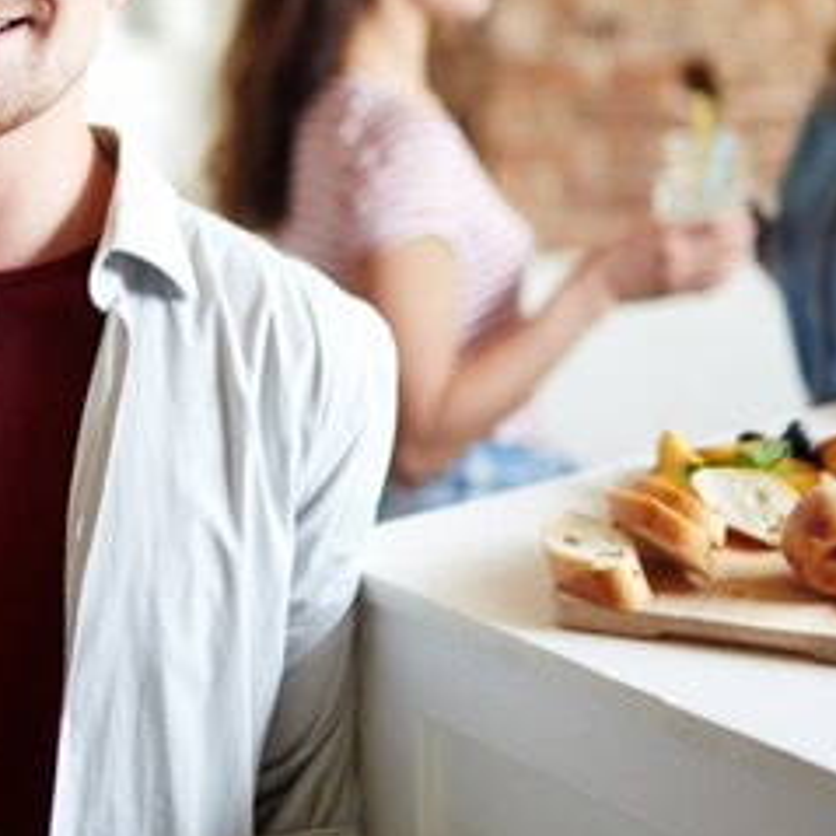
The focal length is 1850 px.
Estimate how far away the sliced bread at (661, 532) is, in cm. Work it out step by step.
Edges: (607, 492), (714, 564)
True size ≈ 8.5 cm
Size in the image = √((714 − 607)² + (564 − 492)²) = 129 px
Distance from the camera = focal length × true size / size in the image = 1850 × 8.5 / 129 = 121.9 cm
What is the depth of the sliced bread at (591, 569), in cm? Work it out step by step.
Edges: (546, 563), (641, 563)
True size ≈ 6.2 cm
Size in the image = 641 − 546 = 95 px
Distance from the camera = focal length × true size / size in the image = 1850 × 6.2 / 95 = 120.7 cm
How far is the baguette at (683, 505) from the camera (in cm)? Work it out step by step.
Edges: (640, 474), (726, 541)
True size ≈ 7.4 cm
Size in the image = √((726 − 640)² + (541 − 474)²) = 109 px
Distance from the camera = focal length × true size / size in the image = 1850 × 7.4 / 109 = 125.6 cm
